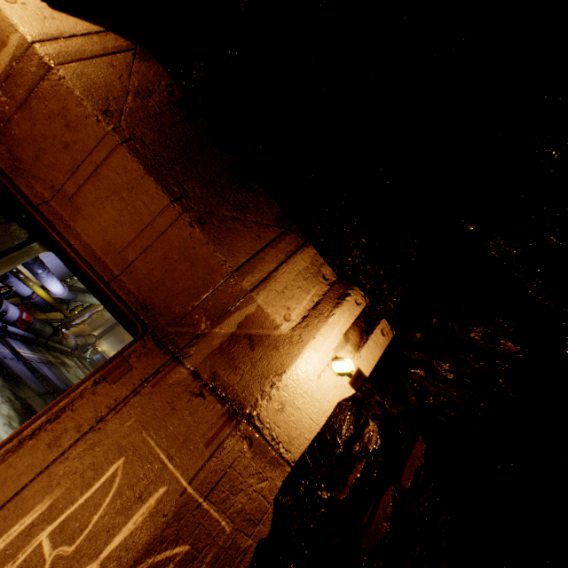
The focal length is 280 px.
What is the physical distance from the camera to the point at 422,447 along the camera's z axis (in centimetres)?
232

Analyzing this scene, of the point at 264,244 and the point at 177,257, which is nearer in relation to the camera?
the point at 177,257

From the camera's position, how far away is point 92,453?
191cm

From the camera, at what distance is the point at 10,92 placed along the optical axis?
2.30 meters

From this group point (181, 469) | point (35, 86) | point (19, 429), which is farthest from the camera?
point (35, 86)

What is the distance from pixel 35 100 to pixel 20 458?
2.69m

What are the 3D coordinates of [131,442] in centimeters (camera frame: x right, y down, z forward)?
(-104, 109, 195)

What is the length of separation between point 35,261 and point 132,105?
9.01 meters

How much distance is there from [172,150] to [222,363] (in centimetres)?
188

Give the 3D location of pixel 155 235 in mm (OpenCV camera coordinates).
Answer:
(-1091, -411, 2416)

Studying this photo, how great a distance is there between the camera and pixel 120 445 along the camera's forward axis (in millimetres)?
1934

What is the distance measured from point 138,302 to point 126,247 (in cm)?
49

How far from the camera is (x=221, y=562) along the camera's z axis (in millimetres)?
1715

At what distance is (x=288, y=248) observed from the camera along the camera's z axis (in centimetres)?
273

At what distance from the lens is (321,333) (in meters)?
2.47

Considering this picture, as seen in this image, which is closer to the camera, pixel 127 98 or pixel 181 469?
pixel 181 469

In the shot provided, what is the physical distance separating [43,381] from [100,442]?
1077 cm

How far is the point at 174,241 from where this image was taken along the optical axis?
2410 millimetres

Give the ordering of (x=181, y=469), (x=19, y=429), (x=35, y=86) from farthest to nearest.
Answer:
(x=35, y=86), (x=19, y=429), (x=181, y=469)

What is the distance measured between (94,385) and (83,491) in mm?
712

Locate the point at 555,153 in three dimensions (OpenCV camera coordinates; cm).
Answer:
(144, -69, 151)

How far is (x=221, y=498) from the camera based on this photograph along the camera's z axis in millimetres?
1807
